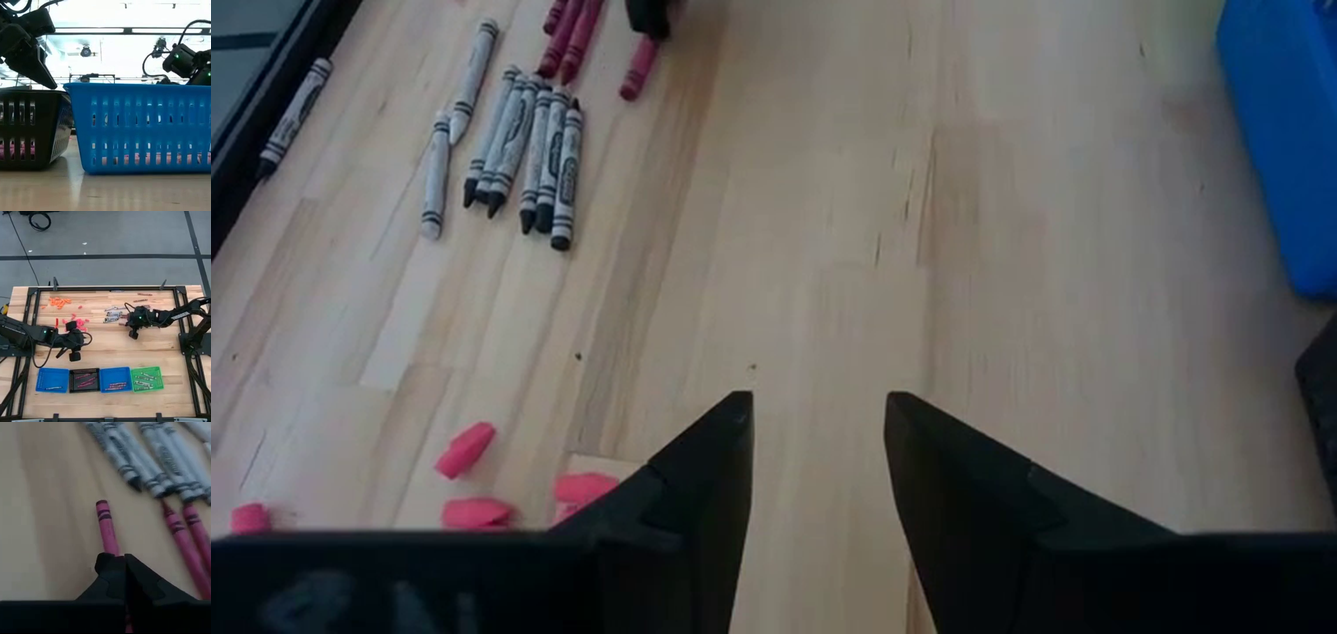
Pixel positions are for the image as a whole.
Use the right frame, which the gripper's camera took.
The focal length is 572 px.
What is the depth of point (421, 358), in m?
0.261
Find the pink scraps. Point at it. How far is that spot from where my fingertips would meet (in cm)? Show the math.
Where the fingertips would meet: pixel (831, 421), depth ≈ 11.0 cm
Pink scraps: pixel (476, 512), depth ≈ 21.7 cm
Forward = object depth - fingertip depth = 21.7 - 11.0 = 10.7 cm
Right of the fingertips ≈ -12.6 cm
Down from the fingertips ≈ 5.4 cm
Total distance = sqrt(forward^2 + right^2 + down^2) = sqrt(10.7^2 + (-12.6)^2 + 5.4^2) = 17.4 cm
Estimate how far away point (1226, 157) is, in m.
0.223
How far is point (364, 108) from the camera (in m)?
0.340
